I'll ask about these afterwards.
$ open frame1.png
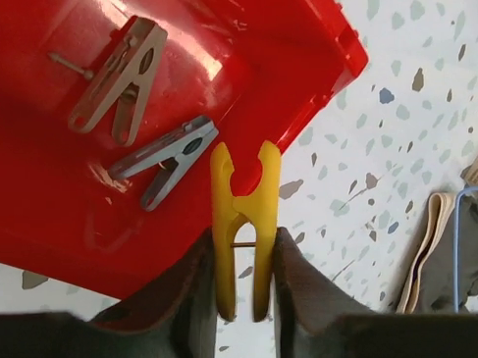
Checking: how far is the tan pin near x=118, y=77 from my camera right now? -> 160 millimetres.
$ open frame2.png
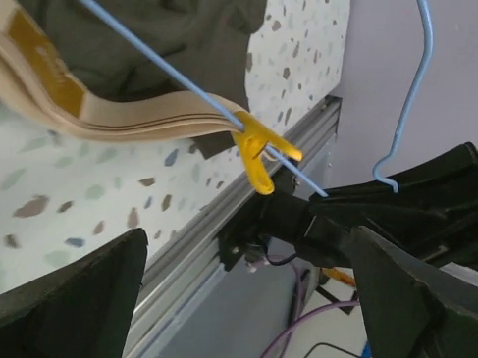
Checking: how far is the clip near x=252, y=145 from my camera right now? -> 223 millimetres.
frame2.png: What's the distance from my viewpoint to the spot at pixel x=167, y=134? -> 224 millimetres.
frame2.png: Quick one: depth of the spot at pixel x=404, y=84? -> 633 millimetres.
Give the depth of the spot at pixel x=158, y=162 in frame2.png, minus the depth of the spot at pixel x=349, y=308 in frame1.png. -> 250 millimetres.
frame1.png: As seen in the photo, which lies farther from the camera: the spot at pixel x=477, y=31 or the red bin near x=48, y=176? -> The spot at pixel x=477, y=31.
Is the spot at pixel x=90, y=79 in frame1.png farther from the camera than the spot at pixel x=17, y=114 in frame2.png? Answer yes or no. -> No.
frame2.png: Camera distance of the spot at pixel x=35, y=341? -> 79 millimetres.
